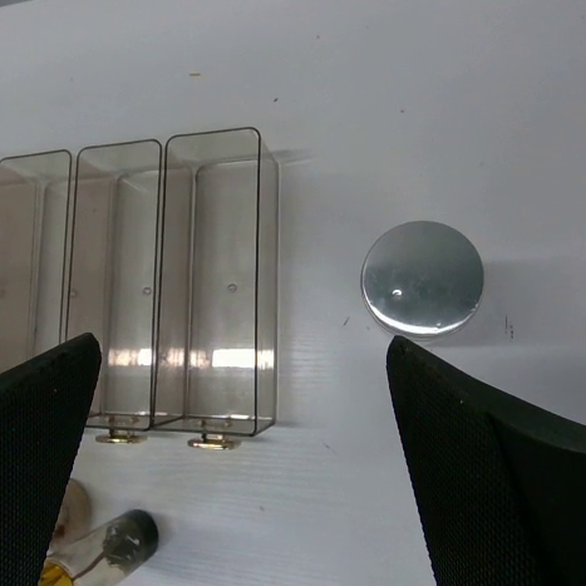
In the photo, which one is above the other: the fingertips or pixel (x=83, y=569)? the fingertips
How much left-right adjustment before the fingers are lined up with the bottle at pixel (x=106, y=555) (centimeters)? 10.2 centimeters to the left
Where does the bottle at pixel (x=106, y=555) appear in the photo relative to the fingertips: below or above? below
